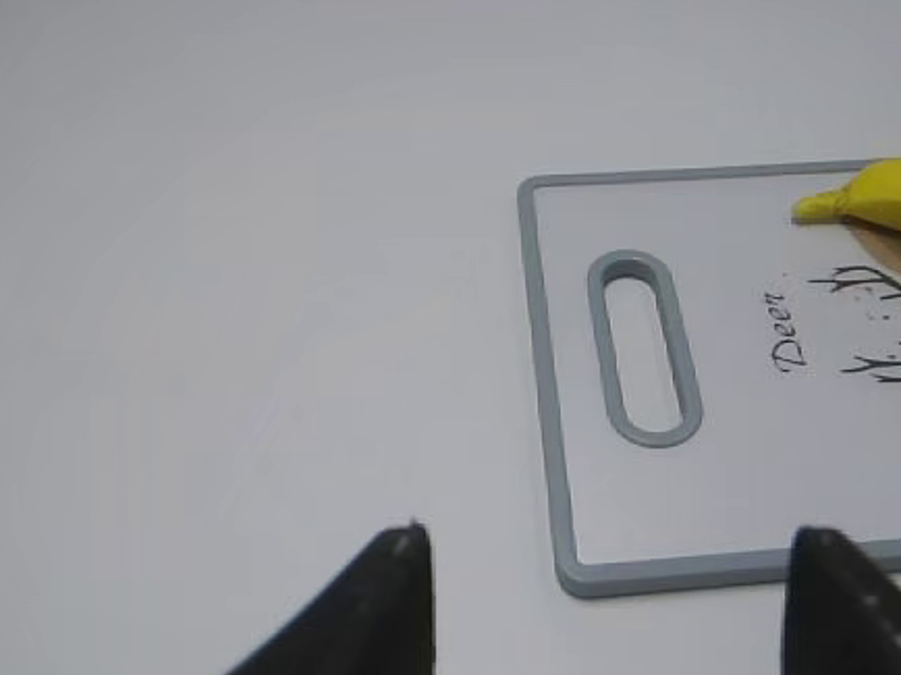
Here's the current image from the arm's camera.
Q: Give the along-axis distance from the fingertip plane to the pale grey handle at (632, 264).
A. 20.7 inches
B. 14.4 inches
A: B
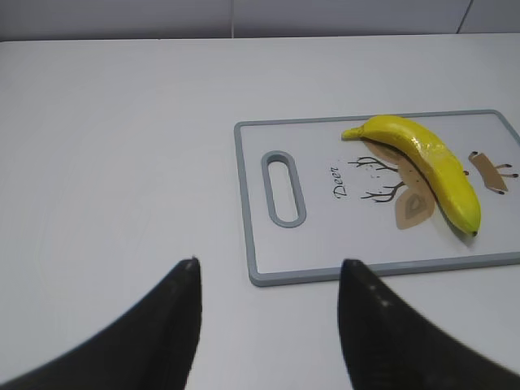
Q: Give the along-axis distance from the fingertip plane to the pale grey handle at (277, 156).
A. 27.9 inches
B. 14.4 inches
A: B
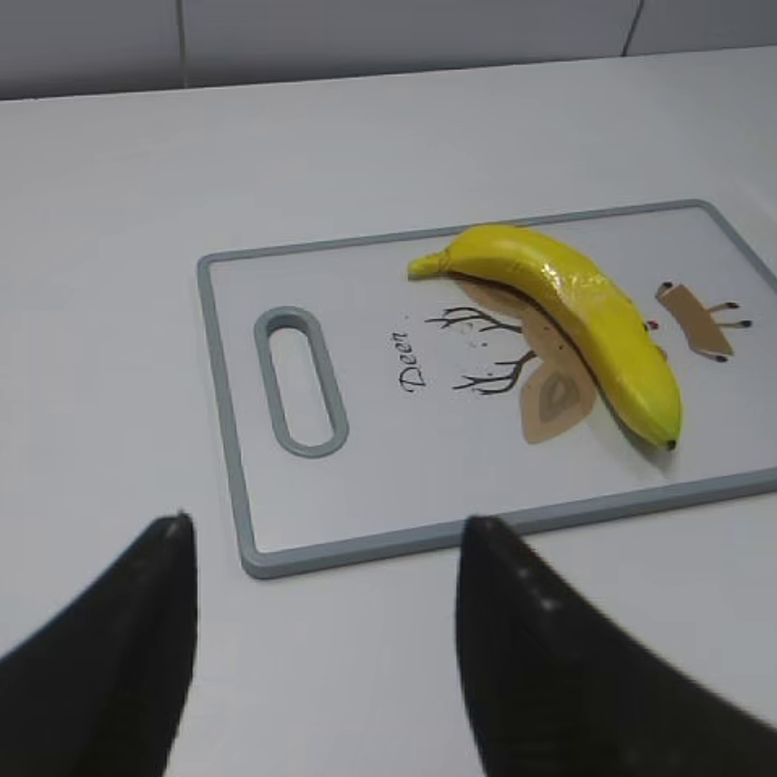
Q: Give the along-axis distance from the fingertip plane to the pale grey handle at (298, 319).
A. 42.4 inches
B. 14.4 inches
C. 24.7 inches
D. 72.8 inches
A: B
